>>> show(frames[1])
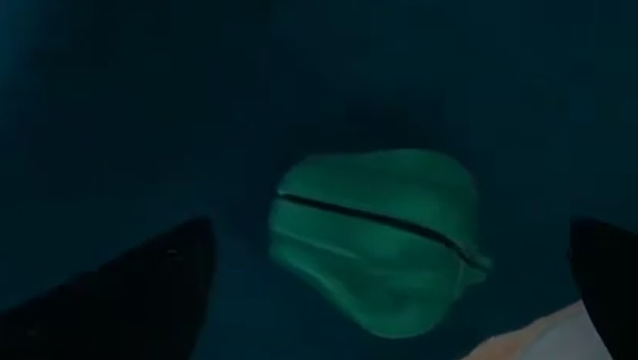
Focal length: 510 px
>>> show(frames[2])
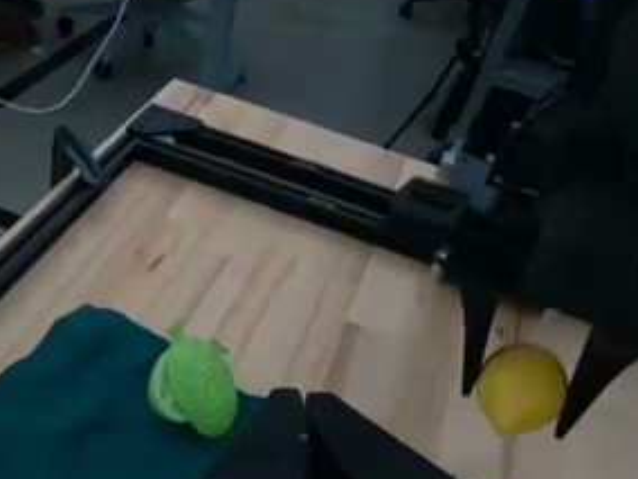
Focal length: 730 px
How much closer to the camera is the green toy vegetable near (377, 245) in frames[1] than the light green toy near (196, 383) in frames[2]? 36.0cm
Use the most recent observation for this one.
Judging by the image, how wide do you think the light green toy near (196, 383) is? 6.2cm
